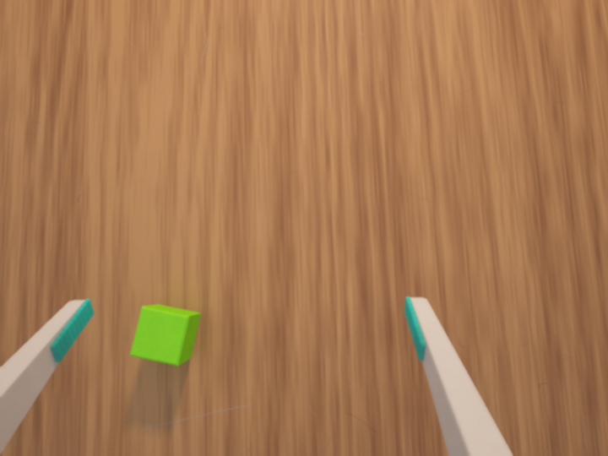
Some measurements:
Give me the depth of the surface at (x=254, y=29). I need it in centimeters. Number only. 21.0
What's the depth of the block seen at (x=165, y=334) in this frame in centimeters? Number only. 17.1
Between the block seen at (x=165, y=334) and the surface at (x=48, y=407), what's the distance in centimeters? Number only. 6.9
What is the depth value of the surface at (x=116, y=209) in centimeters? Number only. 19.9
I want to know how far the surface at (x=361, y=168) is from the camera. I need it in centimeters. Number only. 20.0
In this photo, does the surface at (x=300, y=340) lie less than 12 cm from the point the shot was taken from? Write 1 for yes and 0 for no. 0
